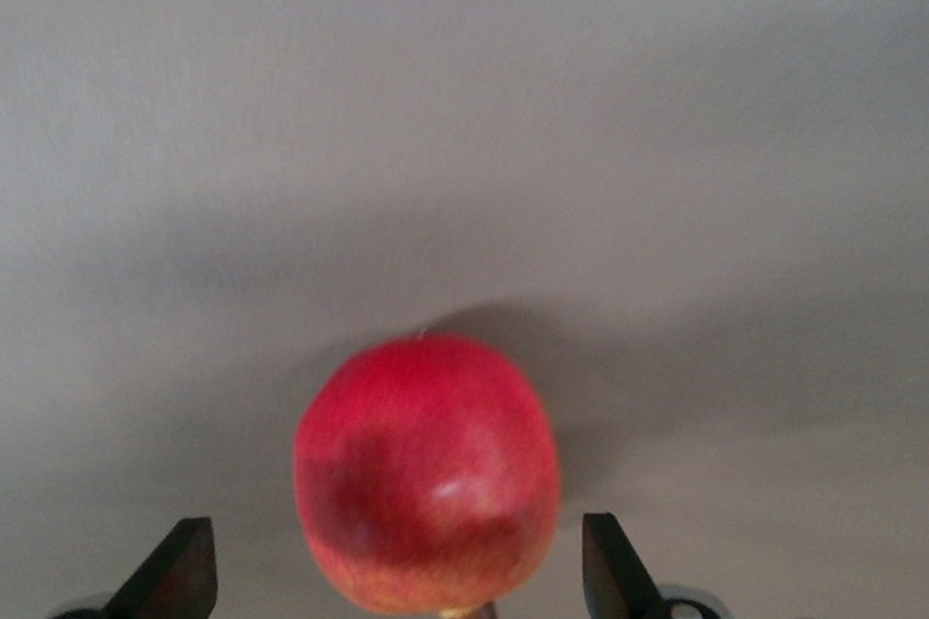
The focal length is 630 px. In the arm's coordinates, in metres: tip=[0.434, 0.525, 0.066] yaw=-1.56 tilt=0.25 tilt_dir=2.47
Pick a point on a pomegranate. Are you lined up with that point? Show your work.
Pomegranate: at (428, 468)
Where the gripper would land: (399, 527)
Error right in the image ≈ 0.007 m
Error up in the image ≈ 0.017 m
Image right, in the arm's axes = (cos(yaw), sin(yaw)) = (cos(-1.56), sin(-1.56)) = (0.011, -1.000)
Image up, in the arm's axes = (-sin(yaw), cos(yaw)) = (1.000, 0.011)
Move = error right × image right + error up × image up = 0.007 × (0.011, -1.000) + 0.017 × (1.000, 0.011) = (0.017, -0.007) m
New position = tip + move = (0.434, 0.525) + (0.017, -0.007) = (0.451, 0.518) m
Distance to move = √(0.017² + (-0.007)²) = 0.018 m
Lined up (within 0.02 m)? 0.018 < 0.02, so yes
